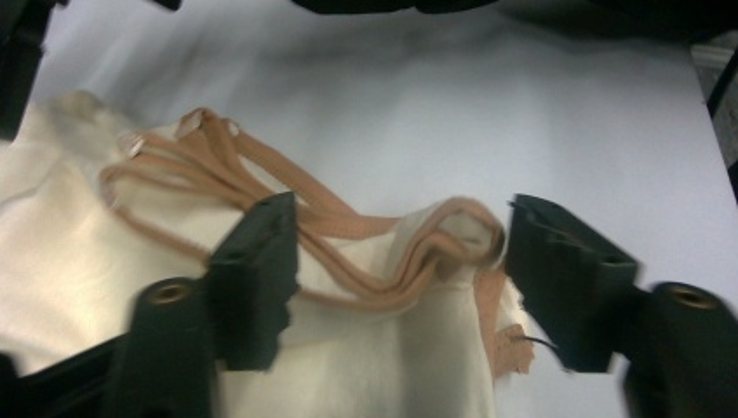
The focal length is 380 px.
Please tell me the depth of pixel (221, 335) as seen from the camera. In m, please. Answer: approximately 0.070 m
Depth of pixel (690, 242) from the viewer in m? Answer: approximately 0.168 m
Which is farther away in this picture, pixel (232, 33) or pixel (491, 192)? Answer: pixel (232, 33)
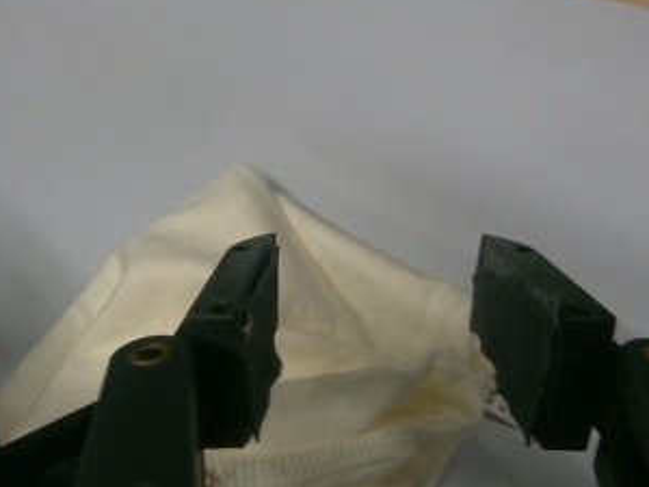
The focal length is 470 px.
Please tell me the depth of pixel (53, 182) as seen from the camera. In m, please. Answer: approximately 0.221 m
Depth of pixel (72, 102) from the viewer in m? Answer: approximately 0.250 m
Which is farther away in this picture, pixel (31, 55) or pixel (215, 414)? Answer: pixel (31, 55)
